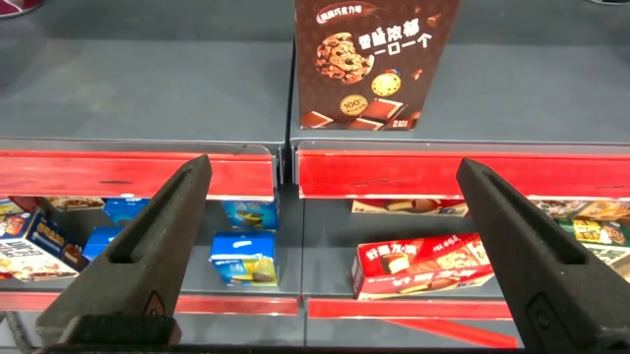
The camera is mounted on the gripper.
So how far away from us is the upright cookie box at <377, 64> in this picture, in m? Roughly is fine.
0.21 m

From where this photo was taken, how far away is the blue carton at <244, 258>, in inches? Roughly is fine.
19 in

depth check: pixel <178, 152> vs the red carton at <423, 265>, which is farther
the red carton at <423, 265>

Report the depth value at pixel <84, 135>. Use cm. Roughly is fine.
26 cm

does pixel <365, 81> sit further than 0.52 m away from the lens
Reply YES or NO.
NO

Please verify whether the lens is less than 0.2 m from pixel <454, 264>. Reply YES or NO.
NO

